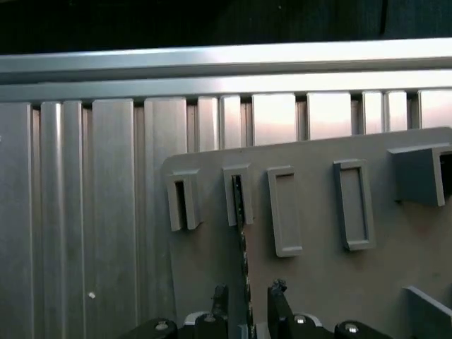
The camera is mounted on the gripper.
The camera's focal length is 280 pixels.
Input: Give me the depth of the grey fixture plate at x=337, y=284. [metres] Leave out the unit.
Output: 0.195
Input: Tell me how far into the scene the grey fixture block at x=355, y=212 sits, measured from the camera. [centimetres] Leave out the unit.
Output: 18.5
